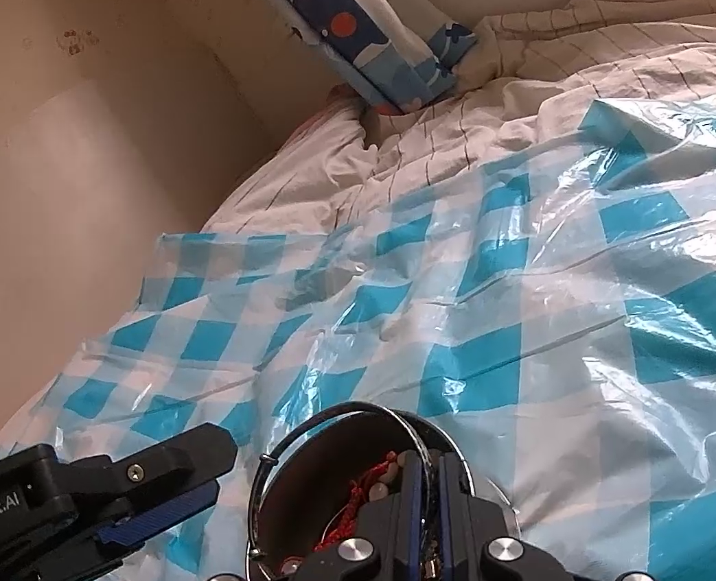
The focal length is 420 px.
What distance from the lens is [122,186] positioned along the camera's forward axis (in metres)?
0.83

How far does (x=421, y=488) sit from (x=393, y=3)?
3.200ft

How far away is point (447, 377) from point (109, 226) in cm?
84.6

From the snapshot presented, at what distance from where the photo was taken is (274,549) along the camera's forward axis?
0.15 metres

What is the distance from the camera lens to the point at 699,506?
8.8 centimetres

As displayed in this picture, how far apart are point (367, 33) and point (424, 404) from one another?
0.79 m

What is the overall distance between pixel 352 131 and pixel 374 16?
0.854ft

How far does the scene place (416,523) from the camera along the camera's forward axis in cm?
8.2

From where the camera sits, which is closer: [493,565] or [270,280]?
[493,565]

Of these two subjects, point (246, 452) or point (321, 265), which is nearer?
point (246, 452)

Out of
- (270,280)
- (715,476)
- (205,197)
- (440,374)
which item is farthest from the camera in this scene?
(205,197)

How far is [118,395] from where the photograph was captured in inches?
15.79

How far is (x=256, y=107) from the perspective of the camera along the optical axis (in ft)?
3.84

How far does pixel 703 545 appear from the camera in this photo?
0.248 feet

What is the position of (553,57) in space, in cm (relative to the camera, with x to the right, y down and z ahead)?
(34.1, -46.7, 65.9)

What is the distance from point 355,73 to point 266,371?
0.68m

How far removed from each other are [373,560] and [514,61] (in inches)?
36.34

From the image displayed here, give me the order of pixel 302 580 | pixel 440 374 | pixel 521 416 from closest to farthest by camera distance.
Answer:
pixel 302 580 < pixel 521 416 < pixel 440 374

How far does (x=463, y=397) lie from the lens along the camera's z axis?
0.655ft

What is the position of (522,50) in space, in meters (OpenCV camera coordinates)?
(0.311, -0.524, 0.741)

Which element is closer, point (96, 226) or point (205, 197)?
point (96, 226)

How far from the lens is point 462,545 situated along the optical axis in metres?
0.07

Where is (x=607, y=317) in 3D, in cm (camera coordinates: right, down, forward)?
(12.0, 1.0, 17.9)
